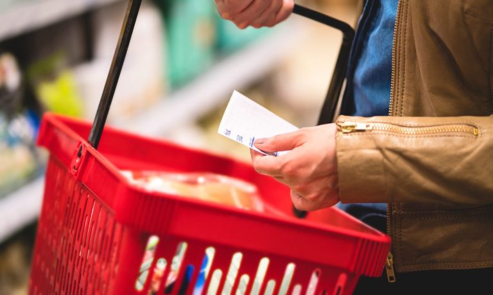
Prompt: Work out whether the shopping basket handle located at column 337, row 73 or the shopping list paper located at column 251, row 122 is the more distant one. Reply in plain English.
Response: The shopping basket handle lies farther out.

